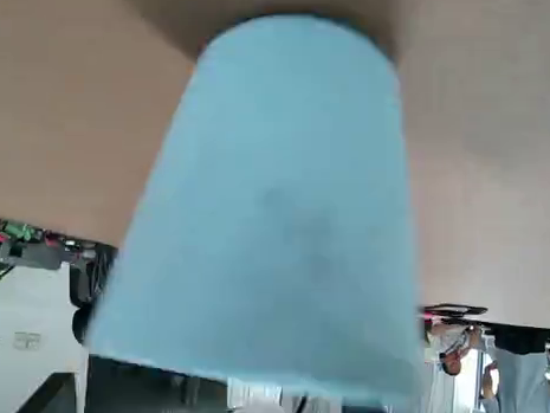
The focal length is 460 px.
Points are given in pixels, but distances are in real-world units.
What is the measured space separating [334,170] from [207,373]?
4.5 cm

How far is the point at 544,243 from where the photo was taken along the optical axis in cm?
29.4

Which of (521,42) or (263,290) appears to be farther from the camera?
(521,42)

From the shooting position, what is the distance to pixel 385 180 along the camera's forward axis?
0.322 feet

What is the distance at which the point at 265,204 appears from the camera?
3.34 inches

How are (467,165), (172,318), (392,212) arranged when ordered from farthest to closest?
(467,165)
(392,212)
(172,318)

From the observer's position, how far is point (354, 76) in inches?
4.09

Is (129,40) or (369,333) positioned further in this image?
(129,40)

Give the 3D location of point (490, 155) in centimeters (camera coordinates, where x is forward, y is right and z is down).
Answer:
(17.4, 7.8, -1.8)

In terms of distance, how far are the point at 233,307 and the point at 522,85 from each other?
10.0 centimetres

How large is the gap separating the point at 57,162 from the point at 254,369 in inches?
9.12

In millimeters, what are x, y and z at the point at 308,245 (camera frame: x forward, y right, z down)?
(83, 6, 7)

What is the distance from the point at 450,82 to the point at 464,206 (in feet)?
0.412

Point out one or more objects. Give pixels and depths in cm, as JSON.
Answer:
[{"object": "blue cup", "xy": [271, 227], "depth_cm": 8.3}]

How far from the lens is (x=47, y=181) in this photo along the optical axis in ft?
1.024

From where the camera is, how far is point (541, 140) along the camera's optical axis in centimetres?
15.7

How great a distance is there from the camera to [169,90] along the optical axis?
154mm

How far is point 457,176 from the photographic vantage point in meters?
0.201
